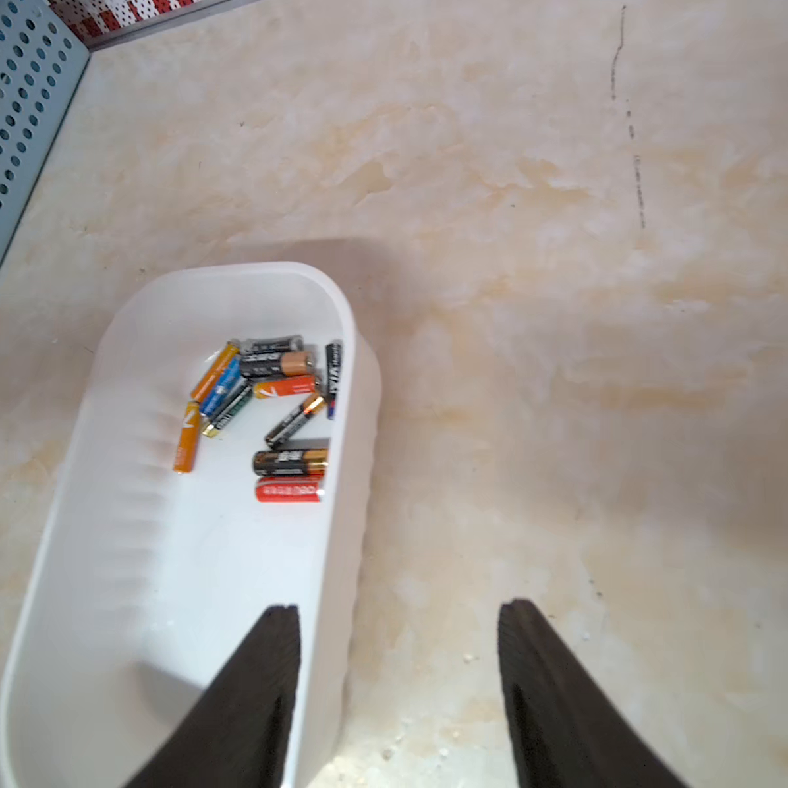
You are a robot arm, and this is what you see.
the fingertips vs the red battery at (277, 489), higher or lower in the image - lower
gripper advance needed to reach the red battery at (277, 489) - 14 centimetres
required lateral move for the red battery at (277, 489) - left
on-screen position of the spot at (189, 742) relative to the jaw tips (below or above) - below
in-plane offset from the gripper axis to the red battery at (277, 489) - left by 7 centimetres; down by 7 centimetres
